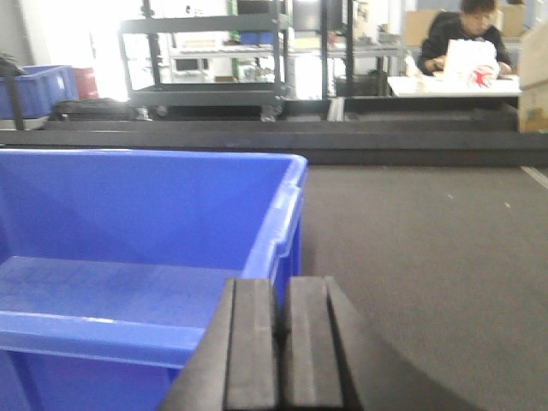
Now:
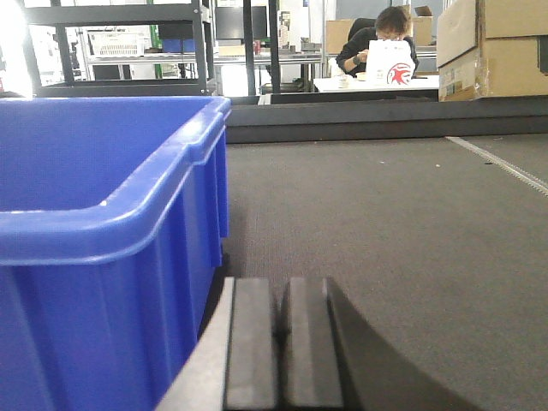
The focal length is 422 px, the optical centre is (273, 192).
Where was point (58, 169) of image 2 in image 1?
[163, 209]
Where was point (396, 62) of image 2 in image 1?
[478, 65]
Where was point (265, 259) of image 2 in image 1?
hidden
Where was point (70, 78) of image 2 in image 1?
[158, 79]
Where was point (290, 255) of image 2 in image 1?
[353, 299]
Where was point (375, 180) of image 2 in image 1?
[440, 218]
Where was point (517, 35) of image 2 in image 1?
out of view
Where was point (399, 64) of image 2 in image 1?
[481, 66]
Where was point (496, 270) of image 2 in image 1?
[546, 337]
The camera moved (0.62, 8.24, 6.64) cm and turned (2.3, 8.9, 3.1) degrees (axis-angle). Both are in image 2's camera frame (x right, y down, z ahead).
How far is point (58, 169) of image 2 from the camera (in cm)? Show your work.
Same point in image 1: (163, 209)
Lens distortion: small
Without the rotation = (163, 209) rotated by (-2.3, -8.9, -3.1) degrees = (91, 236)
Parallax in y = 236 − 169 = 67 px
Pixels from centre = 236 − 192 = 44 px
Depth = (focal length × move down − pixels from centre × move ahead) / parallax = (422 × 8.24 − 44 × 6.64) / 67 = (3477.28 − 292.16) / 67 = 3185.12 / 67 = 47.5 cm
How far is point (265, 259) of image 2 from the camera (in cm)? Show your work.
Same point in image 1: hidden, so can't triangulate
Depth by eye ≈ 46.3 cm
